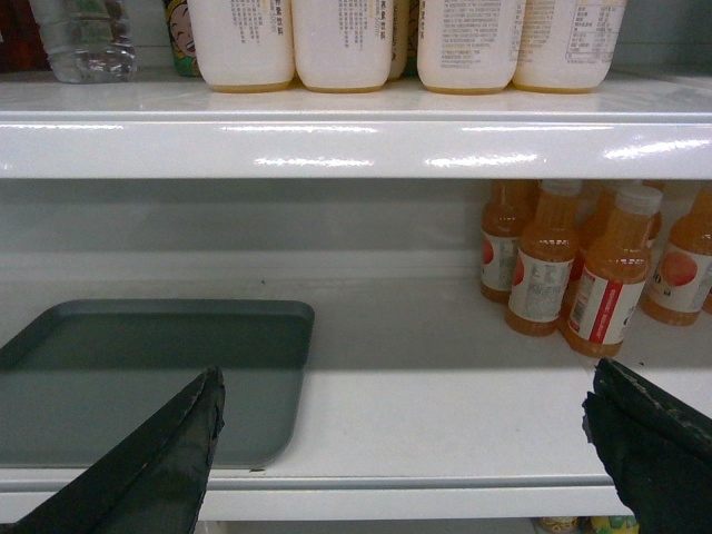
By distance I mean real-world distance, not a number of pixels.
How far do you reckon the spot at pixel (692, 160) is from the spot at pixel (654, 332)? Round it. Write numbers in words.
Forty-one centimetres
i need the depth for the spot at pixel (431, 483)
Round it. Write numbers in words.
Thirty-seven centimetres
Give me the depth of the spot at pixel (363, 411). Round it. Write numbers in words.
Forty-four centimetres
how far is it the spot at pixel (89, 164) to the spot at pixel (437, 31)
Round it. Write numbers in words.
Twenty-one centimetres
The spot at pixel (89, 164) and the spot at pixel (437, 31): which one is nearer to the camera?
The spot at pixel (89, 164)
Compare the depth of the spot at pixel (574, 376) and the spot at pixel (692, 160). Which is farther?
The spot at pixel (574, 376)
how far apart the spot at pixel (363, 411) and the spot at pixel (574, 376)
Round it. Write numbers in words.
Twenty-three centimetres
